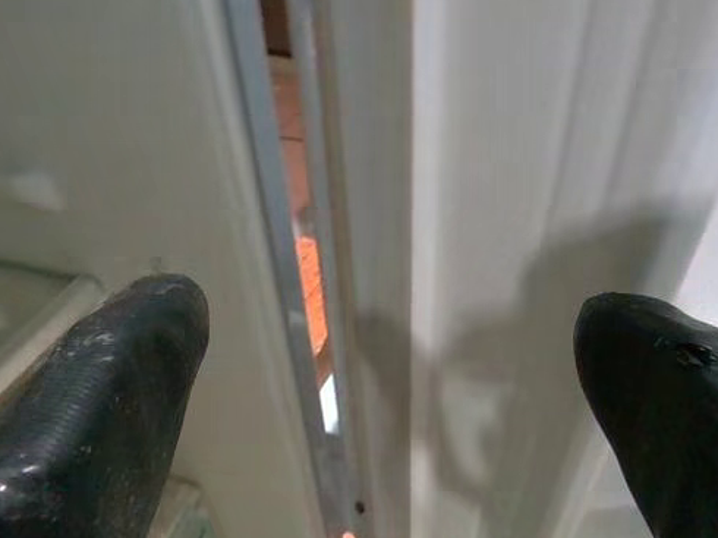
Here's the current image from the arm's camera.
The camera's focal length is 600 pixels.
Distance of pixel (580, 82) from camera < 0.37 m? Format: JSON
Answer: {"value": true}
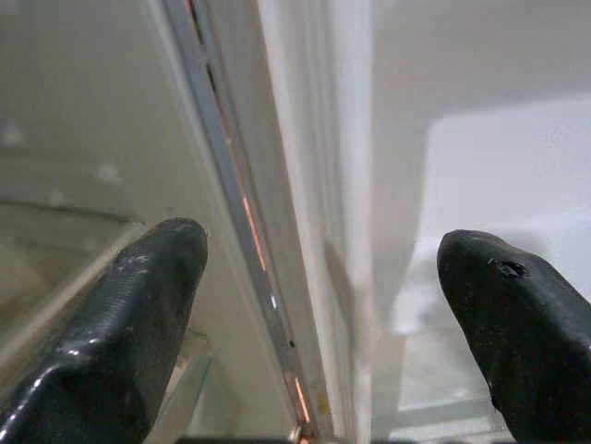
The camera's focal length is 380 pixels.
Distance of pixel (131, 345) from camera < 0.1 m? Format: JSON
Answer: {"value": true}
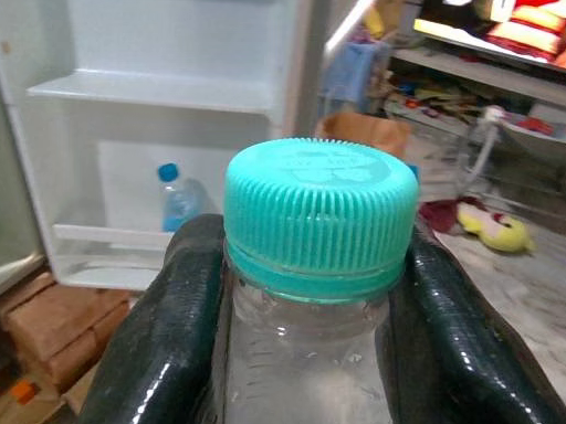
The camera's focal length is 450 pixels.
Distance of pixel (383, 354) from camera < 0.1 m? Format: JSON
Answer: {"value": true}
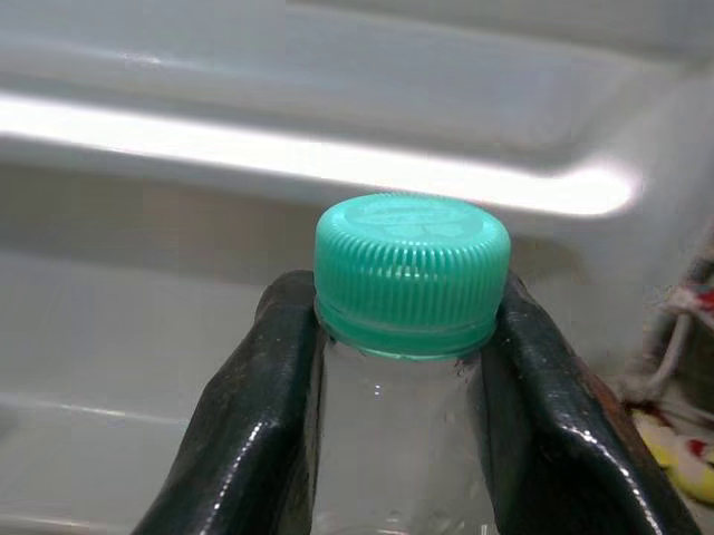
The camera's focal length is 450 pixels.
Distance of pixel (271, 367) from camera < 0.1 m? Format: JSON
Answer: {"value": true}
